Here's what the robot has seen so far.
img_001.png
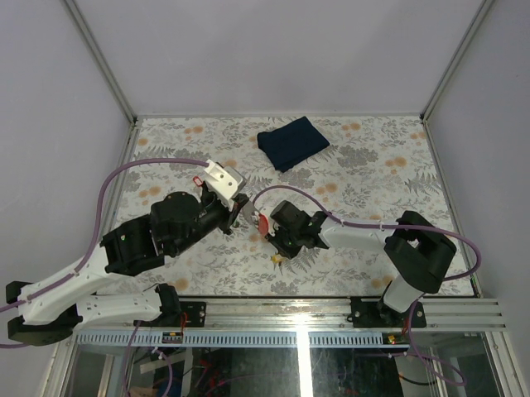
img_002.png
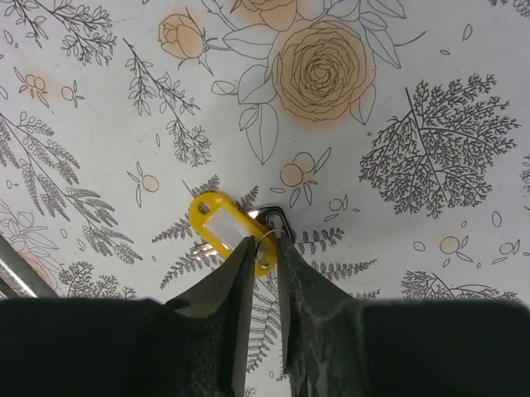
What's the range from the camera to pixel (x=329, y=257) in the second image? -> 16 centimetres
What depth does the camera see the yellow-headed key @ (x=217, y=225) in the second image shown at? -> 16 centimetres
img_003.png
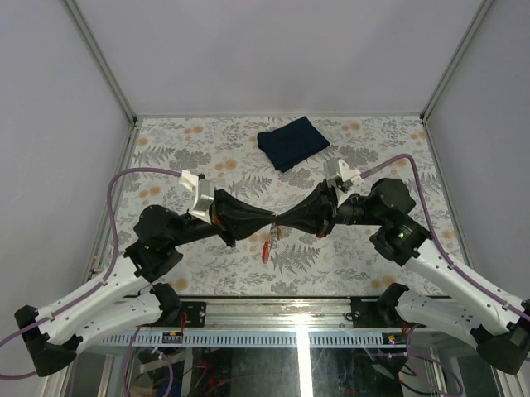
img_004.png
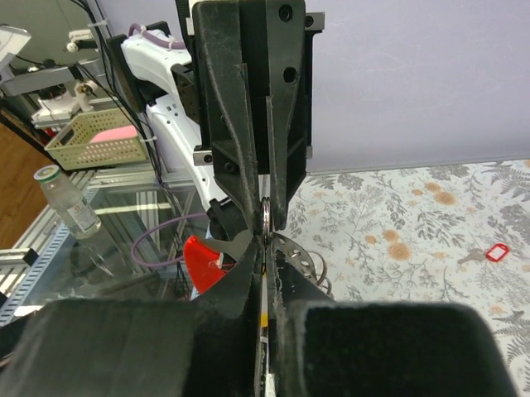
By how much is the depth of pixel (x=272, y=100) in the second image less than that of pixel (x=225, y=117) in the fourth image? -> 2 centimetres
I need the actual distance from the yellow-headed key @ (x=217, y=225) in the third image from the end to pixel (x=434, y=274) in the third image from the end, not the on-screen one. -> 11 centimetres
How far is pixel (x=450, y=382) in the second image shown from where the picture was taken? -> 3 centimetres
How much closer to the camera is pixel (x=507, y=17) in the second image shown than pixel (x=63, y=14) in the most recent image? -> 180 centimetres
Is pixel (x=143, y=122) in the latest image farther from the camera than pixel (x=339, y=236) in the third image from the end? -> yes
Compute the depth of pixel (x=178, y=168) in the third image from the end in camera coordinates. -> 15 centimetres
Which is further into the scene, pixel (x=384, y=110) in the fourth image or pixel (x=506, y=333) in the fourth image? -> pixel (x=384, y=110) in the fourth image
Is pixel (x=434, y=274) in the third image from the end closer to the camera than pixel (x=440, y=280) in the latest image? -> yes
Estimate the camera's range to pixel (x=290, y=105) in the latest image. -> 16 centimetres
